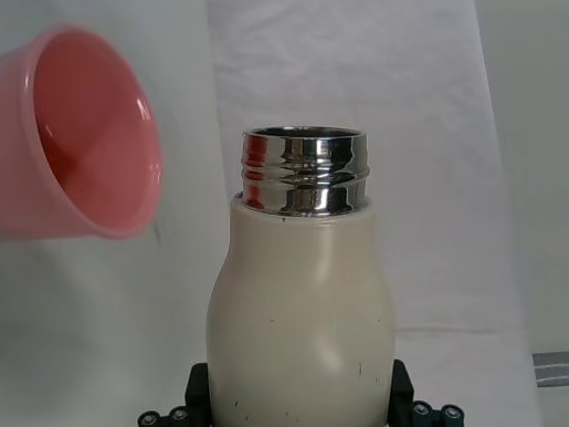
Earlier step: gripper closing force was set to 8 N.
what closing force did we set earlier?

8 N

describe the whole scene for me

A cream bottle with an open, threaded metal neck is in the foreground, with black gripper parts on either side of it. A pink cup is at the left with its opening facing right. Behind them is a pale surface with a white cloth-like sheet, and a grey striped patch shows at the right edge.

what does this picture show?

A cream bottle with a shiny metal neck sits between black gripper fingers, with a pink cup off to the left.

Report the depth value at the thermos seen at (303,327). Give it in meters. Reply in plain English.

Somewhere near 0.127 meters.

Measure the thermos seen at (303,327) to the pink cup seen at (55,138), straight line. Give it in meters. Reply in plain English.

Just about 0.124 meters.

distance from camera to the pink cup seen at (55,138), in meters? Reply in plain English.

About 0.173 meters.

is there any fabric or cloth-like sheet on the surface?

Yes, a white cloth-like sheet is lying on the surface.

By what amount is point (462,45) deeper than point (302,202), in meters? Reply in plain English.

Estimated 0.383 meters.

